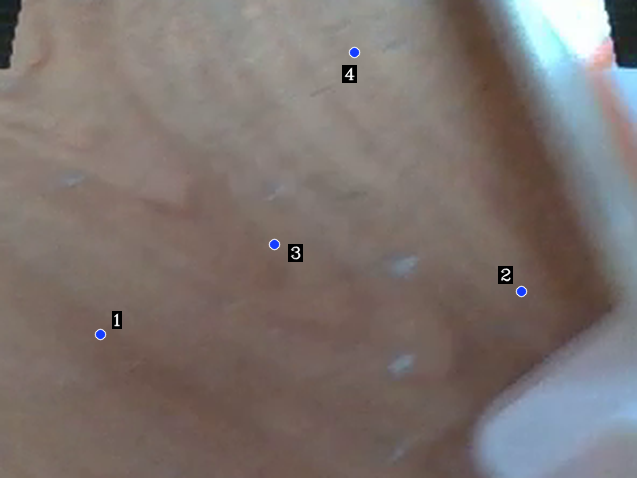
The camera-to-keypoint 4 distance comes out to 0.152 m.
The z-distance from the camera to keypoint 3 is 0.152 m.
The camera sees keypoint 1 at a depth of 0.156 m.
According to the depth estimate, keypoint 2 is 0.145 m from the camera.
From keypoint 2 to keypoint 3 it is 0.044 m.
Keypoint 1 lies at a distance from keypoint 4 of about 0.069 m.
